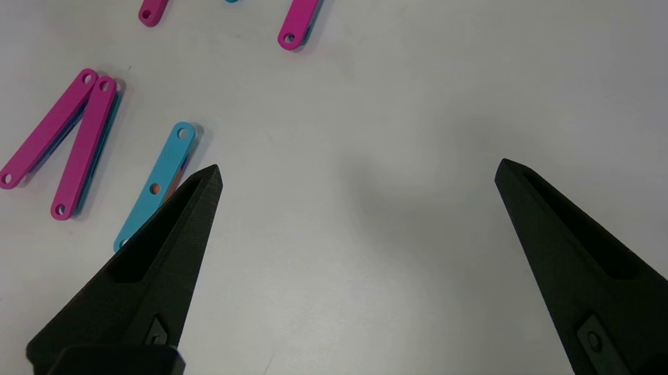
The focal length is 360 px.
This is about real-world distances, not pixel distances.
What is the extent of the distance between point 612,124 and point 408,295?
0.191m

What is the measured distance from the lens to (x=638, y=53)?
26.1cm

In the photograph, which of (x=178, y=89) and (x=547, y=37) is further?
(x=178, y=89)

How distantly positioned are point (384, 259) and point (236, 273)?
114 mm

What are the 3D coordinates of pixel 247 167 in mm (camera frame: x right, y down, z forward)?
(-70, -16, 289)

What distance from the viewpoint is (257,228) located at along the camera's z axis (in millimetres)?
279

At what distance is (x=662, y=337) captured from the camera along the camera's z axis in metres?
0.065

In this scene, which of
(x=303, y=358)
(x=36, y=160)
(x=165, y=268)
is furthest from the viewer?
(x=36, y=160)

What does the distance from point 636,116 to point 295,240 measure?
262mm

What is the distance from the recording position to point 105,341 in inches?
2.48

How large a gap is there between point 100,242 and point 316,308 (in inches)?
7.56

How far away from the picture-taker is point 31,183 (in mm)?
317

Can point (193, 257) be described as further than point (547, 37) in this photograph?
No

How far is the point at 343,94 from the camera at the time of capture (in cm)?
28.8

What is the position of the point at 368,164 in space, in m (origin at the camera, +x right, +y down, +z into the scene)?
(0.026, -0.018, 0.275)

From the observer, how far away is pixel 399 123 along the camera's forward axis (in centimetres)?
27.7

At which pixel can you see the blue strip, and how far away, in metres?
(156, 184), 0.287 metres

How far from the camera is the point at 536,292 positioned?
0.244 metres
